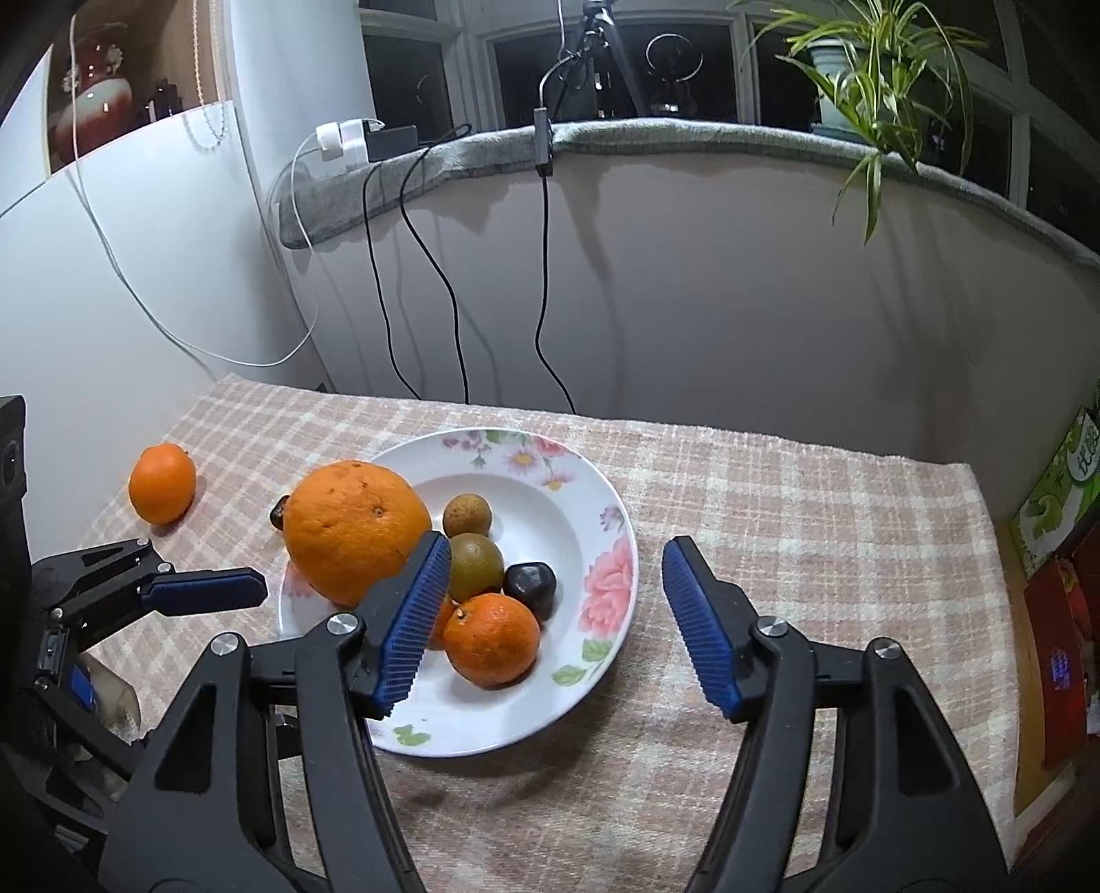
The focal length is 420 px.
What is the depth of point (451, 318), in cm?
50.1
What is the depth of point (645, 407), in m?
0.494
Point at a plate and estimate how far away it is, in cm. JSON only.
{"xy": [559, 513], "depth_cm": 21.1}
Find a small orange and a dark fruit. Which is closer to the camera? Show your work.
Small orange: pixel (490, 637), depth ≈ 14.4 cm
Dark fruit: pixel (533, 584), depth ≈ 17.8 cm
Comparison: 14.4 < 17.8
Answer: small orange
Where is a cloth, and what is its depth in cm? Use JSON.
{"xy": [857, 547], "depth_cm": 18.4}
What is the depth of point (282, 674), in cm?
6.1
